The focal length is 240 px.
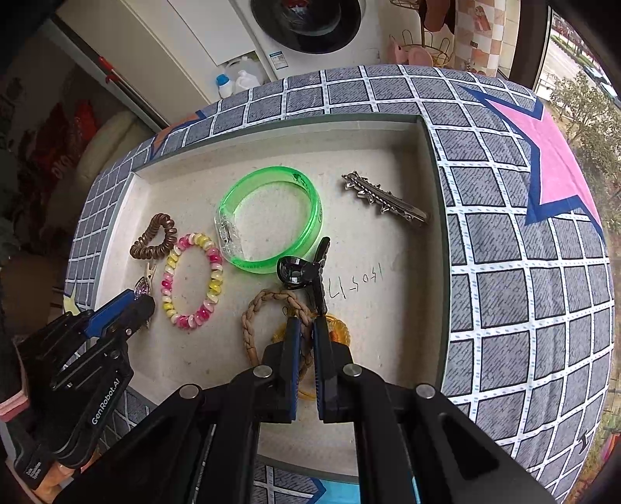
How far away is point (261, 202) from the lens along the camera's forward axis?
0.17 meters

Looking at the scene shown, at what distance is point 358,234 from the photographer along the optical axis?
0.14 metres

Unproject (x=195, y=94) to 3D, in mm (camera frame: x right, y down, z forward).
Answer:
(-478, -749, 768)

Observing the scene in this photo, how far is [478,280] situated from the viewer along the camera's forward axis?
11.5 cm

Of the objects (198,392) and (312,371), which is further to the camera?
(312,371)

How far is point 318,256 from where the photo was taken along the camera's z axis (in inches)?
5.25

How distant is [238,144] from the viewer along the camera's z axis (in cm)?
16.9

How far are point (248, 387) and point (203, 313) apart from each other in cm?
9.8

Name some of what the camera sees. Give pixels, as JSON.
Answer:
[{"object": "amber-yellow corded bracelet", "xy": [337, 329]}]

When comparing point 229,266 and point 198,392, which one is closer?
point 198,392

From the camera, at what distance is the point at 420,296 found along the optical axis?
0.393 feet

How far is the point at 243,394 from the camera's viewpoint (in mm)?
62

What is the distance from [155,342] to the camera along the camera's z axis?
6.58 inches

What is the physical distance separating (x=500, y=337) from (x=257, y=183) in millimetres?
196

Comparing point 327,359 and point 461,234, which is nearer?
point 327,359

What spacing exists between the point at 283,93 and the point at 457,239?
0.707 ft

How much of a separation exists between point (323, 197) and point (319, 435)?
0.15 m

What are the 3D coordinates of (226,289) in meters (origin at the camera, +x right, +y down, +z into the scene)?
(-0.053, 0.017, 0.157)
